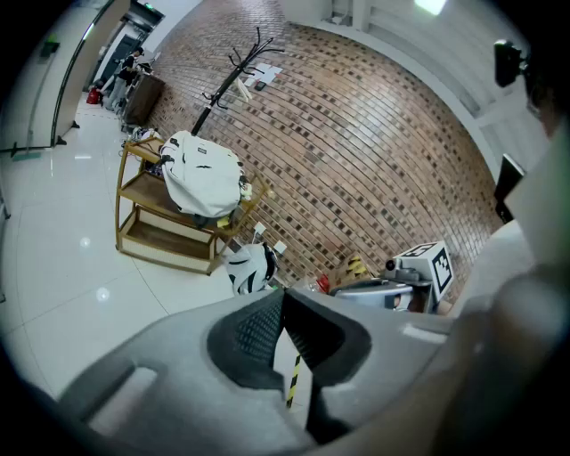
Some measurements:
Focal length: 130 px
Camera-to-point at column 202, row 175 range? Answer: The distance from the camera to the point at column 202, row 175 comes out to 0.452 m.
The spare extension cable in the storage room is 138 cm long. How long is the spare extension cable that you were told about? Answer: The spare extension cable is 138 cm long.
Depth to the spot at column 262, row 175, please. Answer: The range from the camera to the spot at column 262, row 175 is 1.063 m.
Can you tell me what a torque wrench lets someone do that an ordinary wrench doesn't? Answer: A torque wrench lets someone tighten a bolt or nut to a specific, set torque.
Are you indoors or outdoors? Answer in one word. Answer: Indoors
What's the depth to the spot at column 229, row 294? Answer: Along the camera's viewing axis, the spot at column 229, row 294 is 0.919 m out.
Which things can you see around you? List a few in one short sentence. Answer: I can see a wooden cart with a white item on top, a black branching stand, a brick wall, a shiny tiled floor and a box with a black-and-white marker.
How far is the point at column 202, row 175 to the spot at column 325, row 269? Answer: The distance from the point at column 202, row 175 to the spot at column 325, row 269 is 1.081 m.
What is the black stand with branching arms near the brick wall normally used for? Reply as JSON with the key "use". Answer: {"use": "hanging coats, hats and bags"}
